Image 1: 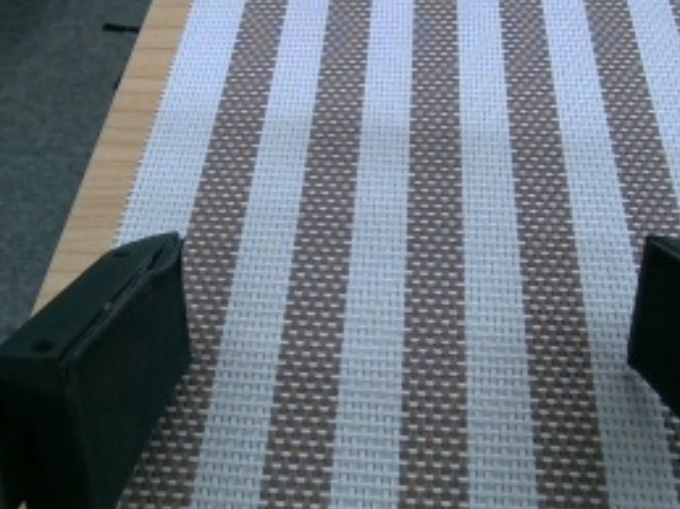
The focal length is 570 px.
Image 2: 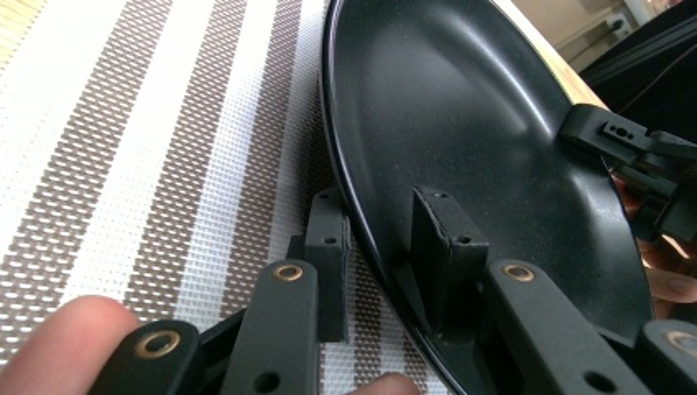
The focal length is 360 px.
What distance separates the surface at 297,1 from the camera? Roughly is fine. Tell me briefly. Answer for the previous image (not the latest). Maybe 15 cm.
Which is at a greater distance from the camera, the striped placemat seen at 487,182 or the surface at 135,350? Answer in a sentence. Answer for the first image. It's the striped placemat seen at 487,182.
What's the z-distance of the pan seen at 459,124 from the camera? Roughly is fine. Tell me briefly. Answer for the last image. Depth: 19 cm.
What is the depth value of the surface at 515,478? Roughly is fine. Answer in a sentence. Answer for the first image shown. The camera is 9 cm from the surface at 515,478.
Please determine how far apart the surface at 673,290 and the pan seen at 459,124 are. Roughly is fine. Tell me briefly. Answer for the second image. About 15 cm.
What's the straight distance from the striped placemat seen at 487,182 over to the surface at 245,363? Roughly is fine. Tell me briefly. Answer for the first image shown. Roughly 6 cm in a straight line.
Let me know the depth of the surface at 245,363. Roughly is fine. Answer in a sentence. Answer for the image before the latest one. The camera is 11 cm from the surface at 245,363.
